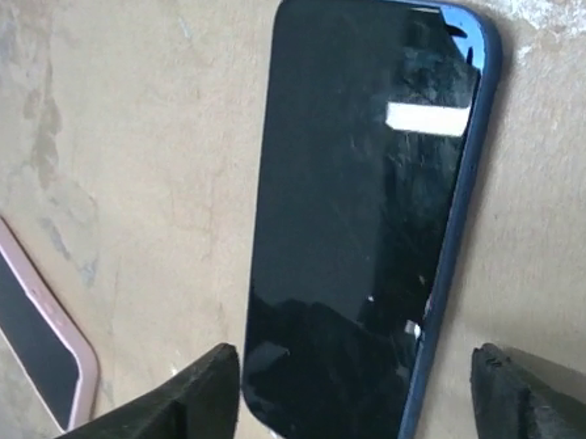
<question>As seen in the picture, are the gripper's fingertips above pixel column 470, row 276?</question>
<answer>no</answer>
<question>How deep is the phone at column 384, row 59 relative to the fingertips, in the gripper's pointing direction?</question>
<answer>about 5.5 cm</answer>
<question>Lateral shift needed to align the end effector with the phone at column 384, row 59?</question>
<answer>right 0.7 cm</answer>
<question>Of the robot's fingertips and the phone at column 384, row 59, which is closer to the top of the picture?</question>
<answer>the phone at column 384, row 59</answer>
